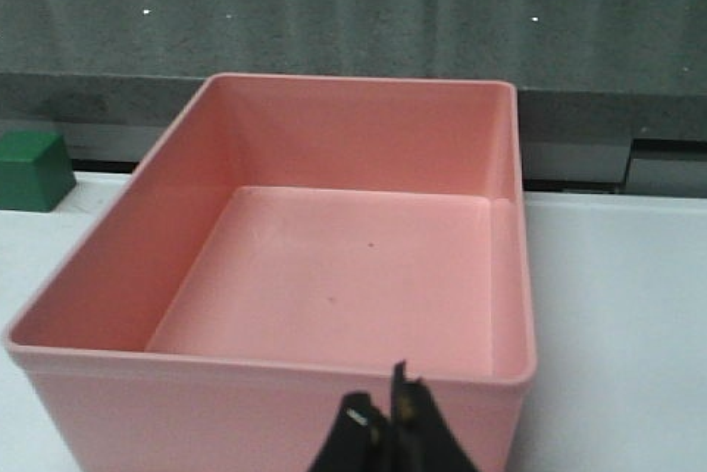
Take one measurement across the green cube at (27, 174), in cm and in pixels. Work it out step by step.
Actual size ≈ 7.0 cm
Opposite edges: (15, 131), (38, 210)
Apparent size = √((38 - 15)² + (210 - 131)²) = 82 px
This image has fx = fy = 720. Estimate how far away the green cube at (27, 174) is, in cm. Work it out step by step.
Depth = focal length · actual size / apparent size = 720 · 7.0 / 82 = 61.5 cm
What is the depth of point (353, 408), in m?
0.106
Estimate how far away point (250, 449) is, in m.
0.353
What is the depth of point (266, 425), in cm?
33.9
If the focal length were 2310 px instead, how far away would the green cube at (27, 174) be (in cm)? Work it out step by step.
Depth = focal length · actual size / apparent size = 2310 · 7.0 / 82 = 197.2 cm
